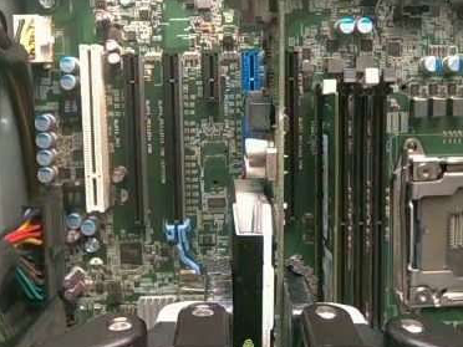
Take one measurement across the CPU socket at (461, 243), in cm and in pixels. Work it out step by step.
True size: about 8.3 cm
Endpoints: (461, 157), (461, 305)
Apparent size = 305 - 157 = 148 px
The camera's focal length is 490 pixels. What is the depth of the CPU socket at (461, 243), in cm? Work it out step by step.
Depth = focal length * true size / apparent size = 490 * 8.3 / 148 = 27.5 cm
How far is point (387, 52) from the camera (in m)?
0.262
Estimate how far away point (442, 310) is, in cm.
27.5
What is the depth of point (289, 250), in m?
0.269
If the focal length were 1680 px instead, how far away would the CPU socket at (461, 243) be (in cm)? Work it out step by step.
Depth = focal length * true size / apparent size = 1680 * 8.3 / 148 = 94.2 cm
